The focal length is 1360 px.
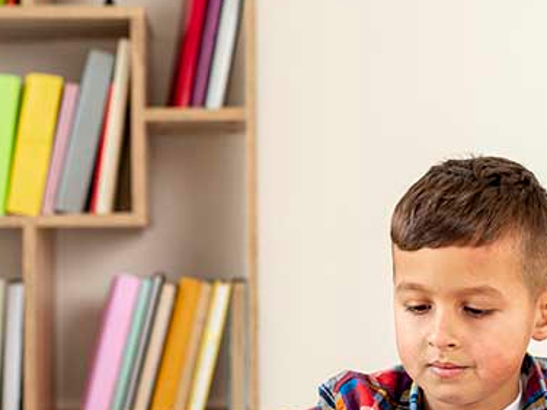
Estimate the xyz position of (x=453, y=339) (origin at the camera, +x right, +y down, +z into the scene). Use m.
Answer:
(0.18, 0.14, 1.38)

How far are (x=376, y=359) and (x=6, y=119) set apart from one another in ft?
2.71

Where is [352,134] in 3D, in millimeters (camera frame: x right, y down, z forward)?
(147, -131, 2534)

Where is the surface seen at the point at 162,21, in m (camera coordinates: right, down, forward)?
(-0.23, -0.38, 2.80)

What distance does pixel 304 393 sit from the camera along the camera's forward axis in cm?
252

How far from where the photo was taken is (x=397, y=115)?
2530 millimetres

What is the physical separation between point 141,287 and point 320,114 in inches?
18.5

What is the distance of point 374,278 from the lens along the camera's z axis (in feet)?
8.28

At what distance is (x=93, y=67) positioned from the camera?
8.49 ft

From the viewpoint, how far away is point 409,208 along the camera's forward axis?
1.45 meters

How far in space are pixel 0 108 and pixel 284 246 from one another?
593 millimetres

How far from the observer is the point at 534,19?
2.52 m

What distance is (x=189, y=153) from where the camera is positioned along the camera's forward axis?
9.21 ft

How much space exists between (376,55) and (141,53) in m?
0.44

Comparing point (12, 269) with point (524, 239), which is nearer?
point (524, 239)

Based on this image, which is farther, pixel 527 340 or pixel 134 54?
pixel 134 54

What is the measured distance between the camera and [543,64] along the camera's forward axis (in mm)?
2520

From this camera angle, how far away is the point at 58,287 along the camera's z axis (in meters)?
2.80

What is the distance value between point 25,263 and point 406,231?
126 centimetres

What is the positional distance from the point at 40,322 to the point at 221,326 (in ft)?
1.14
